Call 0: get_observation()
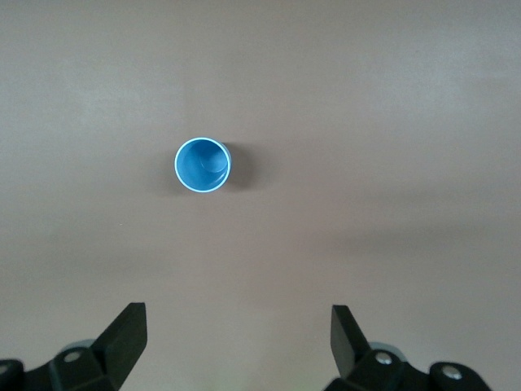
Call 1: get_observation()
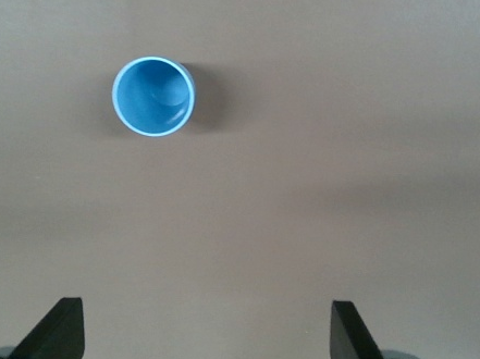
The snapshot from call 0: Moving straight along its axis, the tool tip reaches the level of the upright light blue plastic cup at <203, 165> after 393 mm.
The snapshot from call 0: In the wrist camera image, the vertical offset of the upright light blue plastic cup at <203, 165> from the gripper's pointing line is 68 mm up.
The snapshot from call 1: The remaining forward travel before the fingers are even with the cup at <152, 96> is 357 mm.
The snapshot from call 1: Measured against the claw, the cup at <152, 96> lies left.
